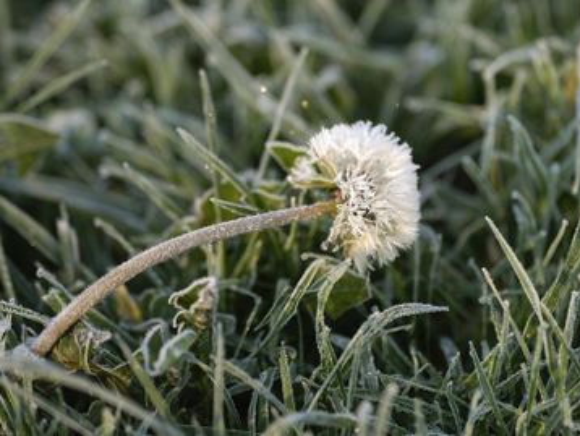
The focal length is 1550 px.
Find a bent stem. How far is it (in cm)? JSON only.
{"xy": [161, 256], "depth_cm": 36.5}
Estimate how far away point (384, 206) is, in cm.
36.9
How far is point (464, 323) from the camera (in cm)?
42.3
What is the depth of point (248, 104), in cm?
48.3
